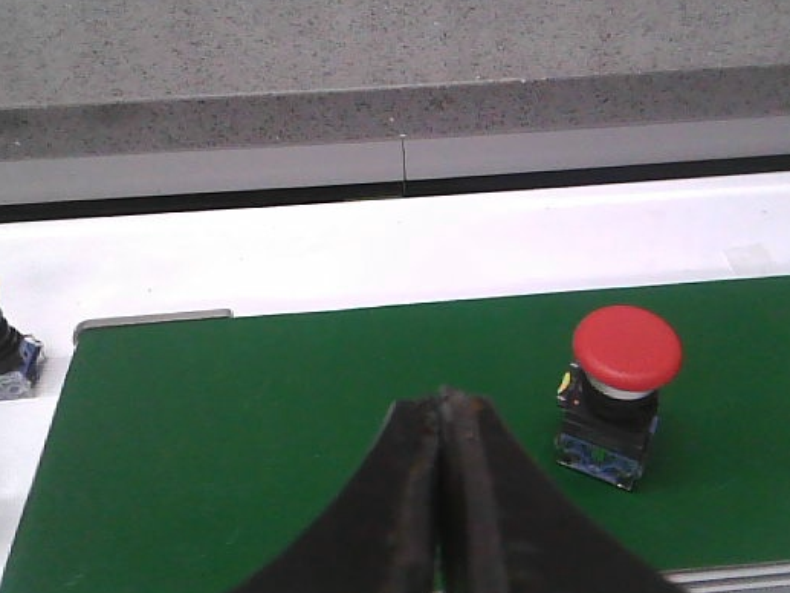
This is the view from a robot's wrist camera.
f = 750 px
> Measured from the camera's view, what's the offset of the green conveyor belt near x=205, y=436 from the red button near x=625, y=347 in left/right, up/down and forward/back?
0.173 m left; 0.046 m down; 0.065 m forward.
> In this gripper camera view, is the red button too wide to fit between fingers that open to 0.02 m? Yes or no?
Yes.
